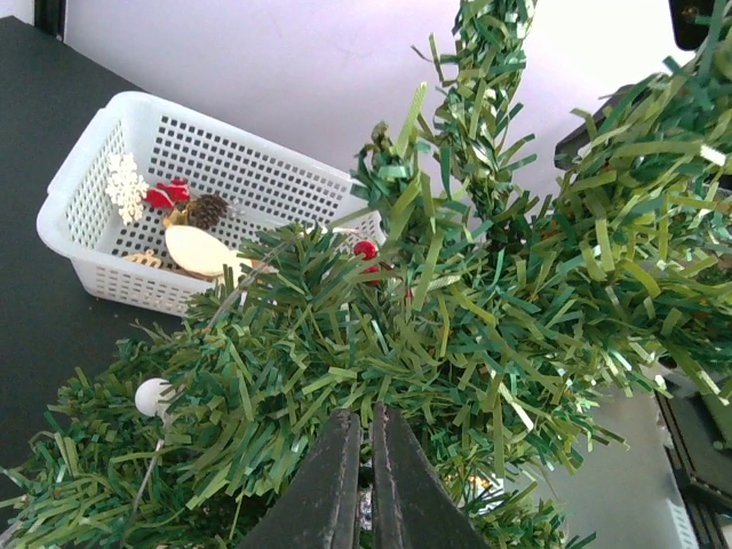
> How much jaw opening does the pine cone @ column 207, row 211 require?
about 4.5 centimeters
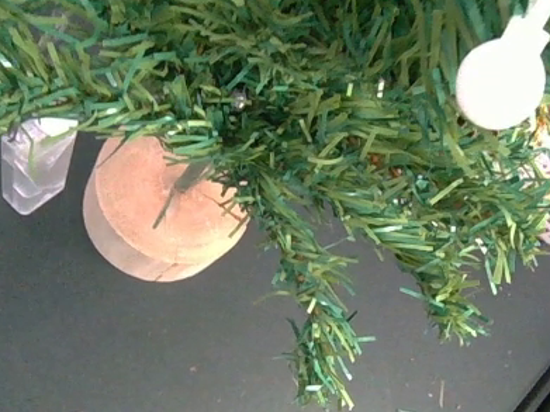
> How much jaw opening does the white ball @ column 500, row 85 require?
about 1.6 centimeters
